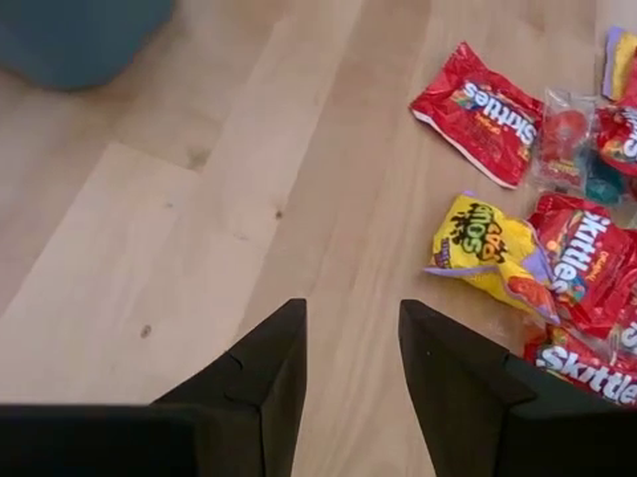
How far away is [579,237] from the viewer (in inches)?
9.15

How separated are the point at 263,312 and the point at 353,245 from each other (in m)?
0.059

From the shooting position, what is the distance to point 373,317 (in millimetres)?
215

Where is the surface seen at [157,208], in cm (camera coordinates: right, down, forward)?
(-7.8, -1.5, 20.9)

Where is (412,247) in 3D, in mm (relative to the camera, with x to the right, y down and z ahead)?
(51, 5, 236)

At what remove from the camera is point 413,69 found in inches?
11.25

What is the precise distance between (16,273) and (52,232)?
0.074 ft

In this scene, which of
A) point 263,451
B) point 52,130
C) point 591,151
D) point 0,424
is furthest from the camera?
point 591,151

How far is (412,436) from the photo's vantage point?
19.9cm

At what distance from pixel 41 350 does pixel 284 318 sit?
0.139 m

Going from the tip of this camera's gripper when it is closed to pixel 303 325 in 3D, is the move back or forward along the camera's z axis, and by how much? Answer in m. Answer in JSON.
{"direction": "back", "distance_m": 0.019}

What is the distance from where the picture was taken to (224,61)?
251 mm

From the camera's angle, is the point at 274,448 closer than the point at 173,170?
Yes

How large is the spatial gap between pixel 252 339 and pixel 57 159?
0.586 ft

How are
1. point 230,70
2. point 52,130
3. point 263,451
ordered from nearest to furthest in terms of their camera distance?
point 263,451 < point 52,130 < point 230,70

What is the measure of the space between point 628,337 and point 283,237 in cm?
20.2

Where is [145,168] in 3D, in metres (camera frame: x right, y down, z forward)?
(-0.087, -0.035, 0.216)

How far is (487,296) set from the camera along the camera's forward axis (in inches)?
9.24

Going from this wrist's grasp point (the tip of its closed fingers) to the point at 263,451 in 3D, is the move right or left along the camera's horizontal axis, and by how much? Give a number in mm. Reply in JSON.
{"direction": "left", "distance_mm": 19}

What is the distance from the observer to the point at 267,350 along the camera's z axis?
0.248 ft

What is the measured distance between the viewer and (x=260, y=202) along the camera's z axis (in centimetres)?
22.4

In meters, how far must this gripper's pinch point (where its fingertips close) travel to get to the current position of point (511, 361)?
0.044

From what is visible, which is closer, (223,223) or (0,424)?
(0,424)

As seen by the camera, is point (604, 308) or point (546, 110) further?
point (546, 110)

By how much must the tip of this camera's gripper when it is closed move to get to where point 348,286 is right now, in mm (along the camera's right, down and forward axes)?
(4, 4, 109)

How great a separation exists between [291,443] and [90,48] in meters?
0.193

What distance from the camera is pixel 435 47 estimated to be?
29.9 centimetres
